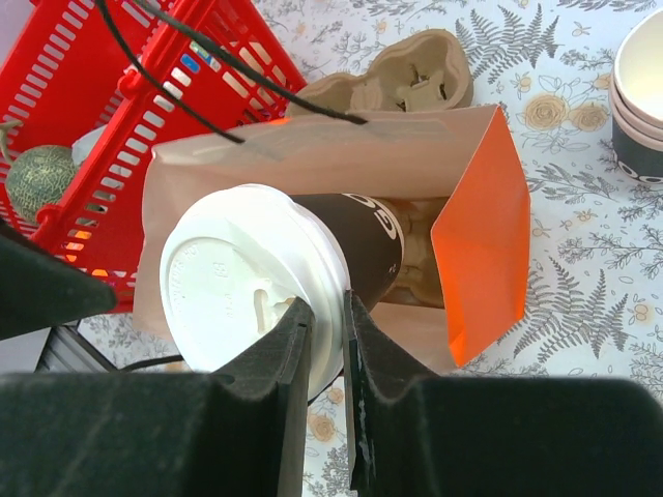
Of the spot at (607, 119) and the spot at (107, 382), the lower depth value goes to the spot at (107, 382).
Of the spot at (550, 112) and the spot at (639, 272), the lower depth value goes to the spot at (639, 272).
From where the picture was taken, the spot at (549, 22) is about 43 centimeters away.
